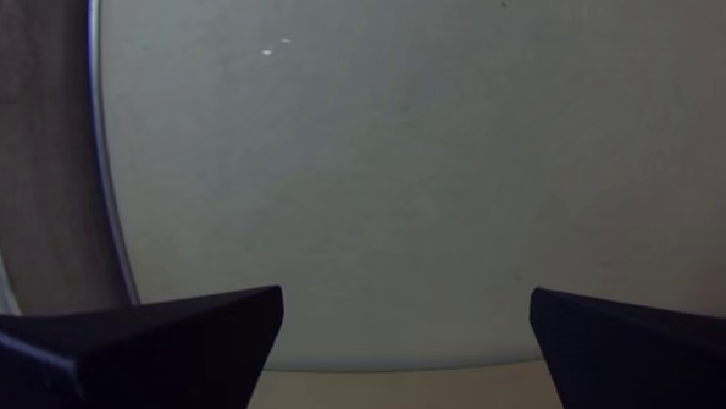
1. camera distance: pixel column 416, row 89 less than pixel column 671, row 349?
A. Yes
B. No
B
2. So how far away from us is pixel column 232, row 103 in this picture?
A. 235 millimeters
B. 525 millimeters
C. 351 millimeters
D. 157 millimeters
B
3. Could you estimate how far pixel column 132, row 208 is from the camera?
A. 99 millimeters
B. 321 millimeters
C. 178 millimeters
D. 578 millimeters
D
